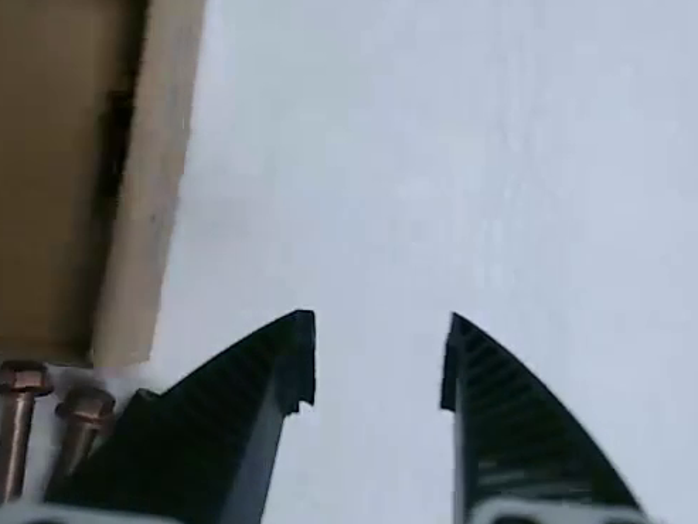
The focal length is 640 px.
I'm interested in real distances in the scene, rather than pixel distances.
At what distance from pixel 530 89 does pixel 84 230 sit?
6.95 inches

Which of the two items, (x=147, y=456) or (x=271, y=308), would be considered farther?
(x=271, y=308)

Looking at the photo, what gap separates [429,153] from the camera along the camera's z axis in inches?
9.60

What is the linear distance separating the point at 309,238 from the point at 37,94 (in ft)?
0.374

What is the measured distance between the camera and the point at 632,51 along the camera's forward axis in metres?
0.250

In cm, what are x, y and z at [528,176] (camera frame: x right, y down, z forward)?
(6.9, -3.3, 24.5)

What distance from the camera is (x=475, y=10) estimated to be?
24.9 cm

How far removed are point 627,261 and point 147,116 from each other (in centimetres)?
18.1

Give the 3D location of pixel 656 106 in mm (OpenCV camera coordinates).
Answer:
(121, -61, 249)

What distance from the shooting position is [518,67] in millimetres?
248

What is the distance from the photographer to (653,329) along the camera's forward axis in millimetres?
243

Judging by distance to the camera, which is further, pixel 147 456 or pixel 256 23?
pixel 256 23

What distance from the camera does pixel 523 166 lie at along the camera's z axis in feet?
0.804

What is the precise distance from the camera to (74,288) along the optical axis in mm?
232

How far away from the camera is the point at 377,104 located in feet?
0.802

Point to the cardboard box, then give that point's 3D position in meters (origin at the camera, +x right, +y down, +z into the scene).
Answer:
(152,143), at (-0.062, -0.038, 0.202)

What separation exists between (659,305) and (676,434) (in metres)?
0.048
